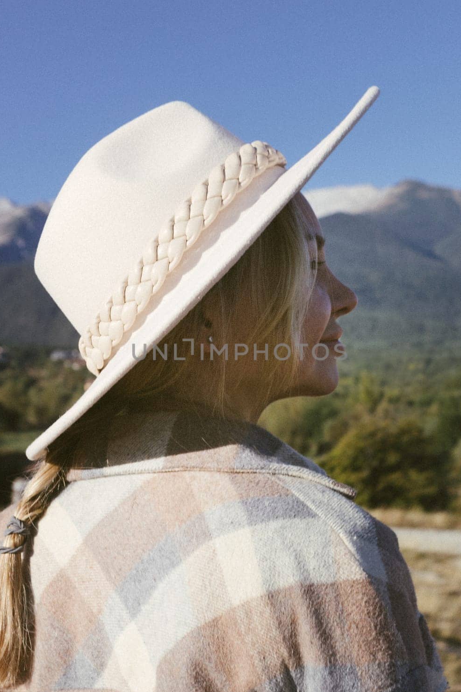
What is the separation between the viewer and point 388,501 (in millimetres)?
7474

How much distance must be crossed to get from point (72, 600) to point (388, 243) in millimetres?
15332

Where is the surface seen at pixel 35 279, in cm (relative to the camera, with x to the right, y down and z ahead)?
(-382, -130, 1278)

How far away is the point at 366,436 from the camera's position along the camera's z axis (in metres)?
7.50

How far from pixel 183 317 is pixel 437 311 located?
12.5m

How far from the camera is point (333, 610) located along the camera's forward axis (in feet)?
2.42

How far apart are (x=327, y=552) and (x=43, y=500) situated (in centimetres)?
49

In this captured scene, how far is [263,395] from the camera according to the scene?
1.11 m

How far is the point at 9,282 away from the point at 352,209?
10703 millimetres

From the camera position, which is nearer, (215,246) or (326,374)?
(215,246)

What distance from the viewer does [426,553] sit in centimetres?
588

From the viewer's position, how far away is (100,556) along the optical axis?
0.91 metres

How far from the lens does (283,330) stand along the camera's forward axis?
3.42 ft

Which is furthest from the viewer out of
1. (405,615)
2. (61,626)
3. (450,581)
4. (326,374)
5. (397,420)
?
(397,420)

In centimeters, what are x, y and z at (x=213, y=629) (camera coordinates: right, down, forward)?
(-2, 34, 78)

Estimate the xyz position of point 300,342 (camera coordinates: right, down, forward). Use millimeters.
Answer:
(117, -5, 1078)

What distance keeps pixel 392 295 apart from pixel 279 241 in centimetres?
1228

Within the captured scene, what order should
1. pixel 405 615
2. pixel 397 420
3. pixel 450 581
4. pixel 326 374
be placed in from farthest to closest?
pixel 397 420, pixel 450 581, pixel 326 374, pixel 405 615

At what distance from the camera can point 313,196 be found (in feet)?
61.4

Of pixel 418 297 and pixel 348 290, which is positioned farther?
pixel 418 297

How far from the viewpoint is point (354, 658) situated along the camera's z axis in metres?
0.73

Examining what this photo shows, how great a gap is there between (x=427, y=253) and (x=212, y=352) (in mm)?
16397

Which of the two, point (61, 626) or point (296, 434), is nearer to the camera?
point (61, 626)
